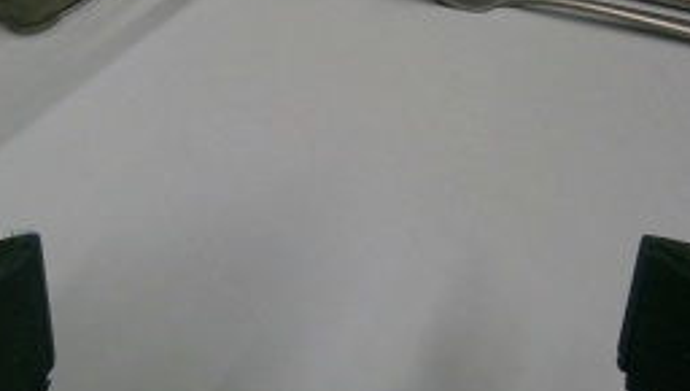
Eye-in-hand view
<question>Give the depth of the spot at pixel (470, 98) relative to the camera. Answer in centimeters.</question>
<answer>Estimated at 21.3 cm.</answer>
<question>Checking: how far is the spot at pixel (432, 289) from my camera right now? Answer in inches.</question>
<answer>That's 6.3 in.</answer>
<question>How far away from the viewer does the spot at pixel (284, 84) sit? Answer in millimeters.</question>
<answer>Its depth is about 203 mm.</answer>
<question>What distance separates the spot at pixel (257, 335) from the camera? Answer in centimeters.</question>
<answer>It's roughly 14.3 cm from the lens.</answer>
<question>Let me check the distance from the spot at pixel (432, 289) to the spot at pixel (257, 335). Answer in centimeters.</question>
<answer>About 4.9 cm.</answer>
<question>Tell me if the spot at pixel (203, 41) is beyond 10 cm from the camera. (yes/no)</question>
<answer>Yes.</answer>
